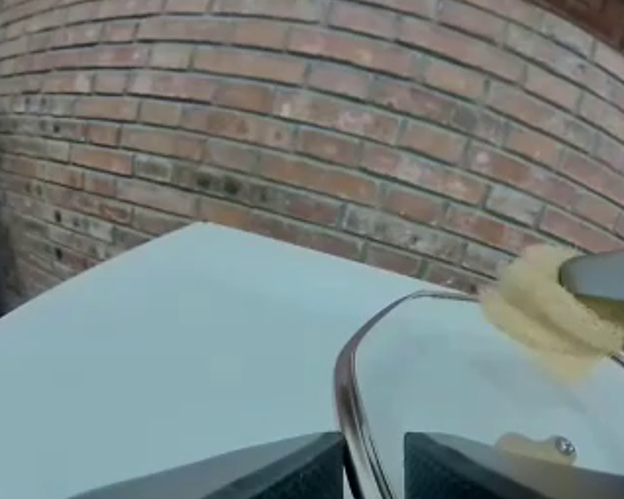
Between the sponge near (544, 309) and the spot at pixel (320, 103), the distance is 48.6cm.
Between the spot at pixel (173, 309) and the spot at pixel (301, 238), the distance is 35.5cm.
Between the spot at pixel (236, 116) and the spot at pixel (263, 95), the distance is 6.6cm.
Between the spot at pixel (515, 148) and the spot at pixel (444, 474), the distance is 55.5cm.
